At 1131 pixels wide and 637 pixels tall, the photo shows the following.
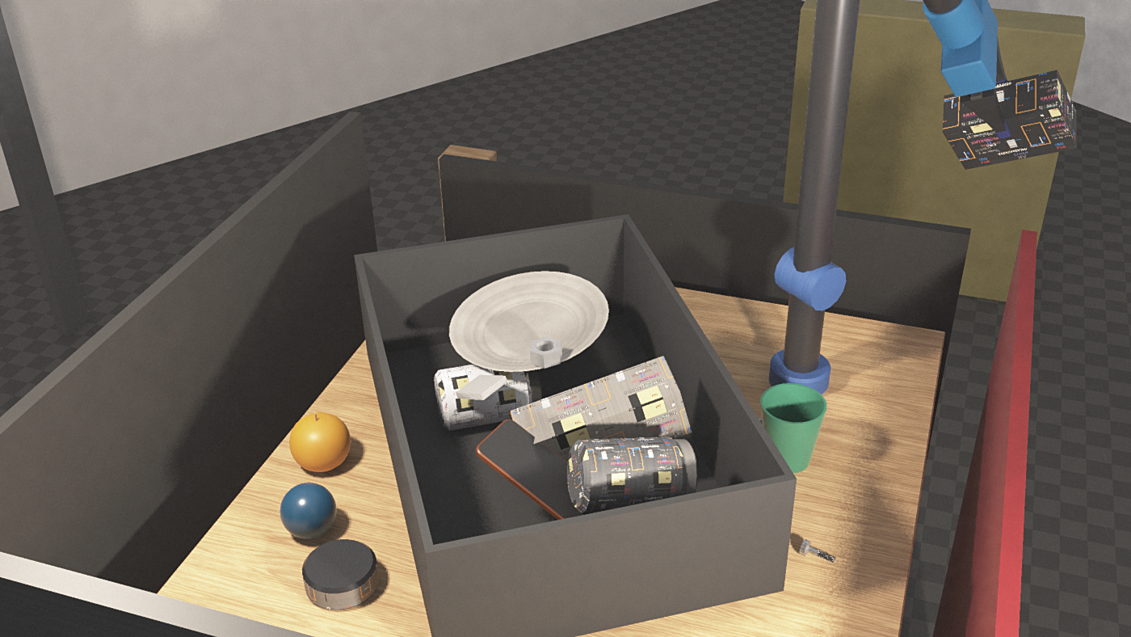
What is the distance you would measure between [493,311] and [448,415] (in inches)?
7.39

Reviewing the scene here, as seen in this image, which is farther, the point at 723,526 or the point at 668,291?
the point at 668,291

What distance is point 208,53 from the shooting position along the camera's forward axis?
3.95 m

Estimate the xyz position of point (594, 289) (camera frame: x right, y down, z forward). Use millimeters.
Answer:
(40, -40, 1697)

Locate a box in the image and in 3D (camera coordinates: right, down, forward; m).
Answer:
(1026, 117), at (0.626, -0.273, 1.661)

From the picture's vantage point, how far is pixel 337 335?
201.7cm

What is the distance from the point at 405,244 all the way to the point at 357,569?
223.8 centimetres

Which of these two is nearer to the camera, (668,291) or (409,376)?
(668,291)

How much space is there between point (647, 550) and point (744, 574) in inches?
5.28

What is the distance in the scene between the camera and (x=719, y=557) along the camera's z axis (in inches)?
52.72

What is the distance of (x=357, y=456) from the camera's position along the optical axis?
5.276 feet

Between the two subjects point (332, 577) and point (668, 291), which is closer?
point (332, 577)

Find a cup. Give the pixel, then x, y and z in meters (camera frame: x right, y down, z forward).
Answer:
(795,410), at (0.298, 0.119, 1.584)

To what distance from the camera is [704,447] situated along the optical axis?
5.160 ft

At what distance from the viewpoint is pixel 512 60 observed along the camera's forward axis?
15.392 feet

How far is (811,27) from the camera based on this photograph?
118.88 inches

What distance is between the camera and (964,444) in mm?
2777

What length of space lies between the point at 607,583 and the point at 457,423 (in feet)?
1.24

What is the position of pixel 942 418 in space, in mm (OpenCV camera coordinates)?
(880, 233, 2855)
